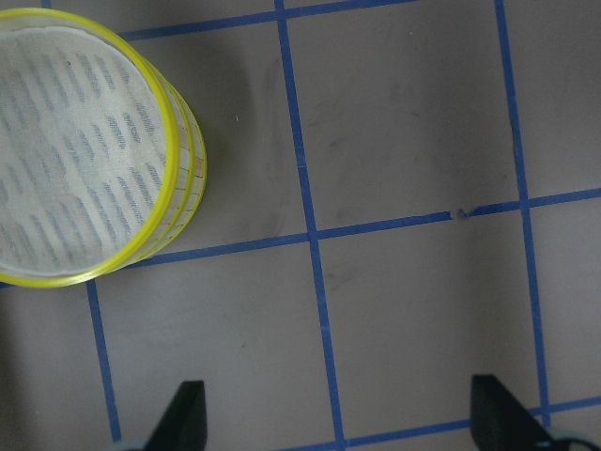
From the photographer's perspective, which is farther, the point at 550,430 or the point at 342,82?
the point at 550,430

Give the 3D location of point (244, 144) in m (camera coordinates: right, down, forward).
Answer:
(-0.066, -0.083, 0.462)

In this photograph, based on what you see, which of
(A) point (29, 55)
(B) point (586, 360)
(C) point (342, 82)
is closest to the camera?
(A) point (29, 55)

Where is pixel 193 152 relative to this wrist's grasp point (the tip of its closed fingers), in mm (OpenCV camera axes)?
(-114, -125, 241)

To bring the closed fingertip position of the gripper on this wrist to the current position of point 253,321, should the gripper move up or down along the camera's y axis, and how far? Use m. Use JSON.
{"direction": "down", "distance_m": 0.048}

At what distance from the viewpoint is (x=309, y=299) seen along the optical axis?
47.5cm

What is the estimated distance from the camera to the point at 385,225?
474 millimetres

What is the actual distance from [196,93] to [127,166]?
0.12 m

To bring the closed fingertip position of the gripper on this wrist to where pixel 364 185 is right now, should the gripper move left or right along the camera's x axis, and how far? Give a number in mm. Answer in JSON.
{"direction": "right", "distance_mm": 53}

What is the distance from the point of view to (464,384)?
48.9 centimetres

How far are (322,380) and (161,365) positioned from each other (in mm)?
176

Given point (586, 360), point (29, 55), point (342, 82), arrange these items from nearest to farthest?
point (29, 55) → point (342, 82) → point (586, 360)

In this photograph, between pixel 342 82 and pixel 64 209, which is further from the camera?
pixel 342 82

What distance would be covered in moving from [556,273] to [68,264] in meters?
0.50

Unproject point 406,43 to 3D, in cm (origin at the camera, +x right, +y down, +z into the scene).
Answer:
(10.7, -19.1, 46.2)

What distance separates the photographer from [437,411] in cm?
48.9

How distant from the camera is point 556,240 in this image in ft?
1.58

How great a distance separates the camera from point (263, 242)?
0.47 meters

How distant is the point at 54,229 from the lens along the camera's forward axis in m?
0.38

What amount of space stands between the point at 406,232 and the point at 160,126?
27.3cm

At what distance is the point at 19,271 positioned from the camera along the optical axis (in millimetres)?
369

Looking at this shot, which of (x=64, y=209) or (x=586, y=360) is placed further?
(x=586, y=360)

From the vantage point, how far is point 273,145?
463 mm

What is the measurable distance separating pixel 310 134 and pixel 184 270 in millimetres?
198

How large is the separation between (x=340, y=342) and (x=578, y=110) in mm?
365

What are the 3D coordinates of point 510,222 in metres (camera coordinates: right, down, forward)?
(0.226, 0.000, 0.479)

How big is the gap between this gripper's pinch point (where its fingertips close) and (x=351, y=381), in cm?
34.6
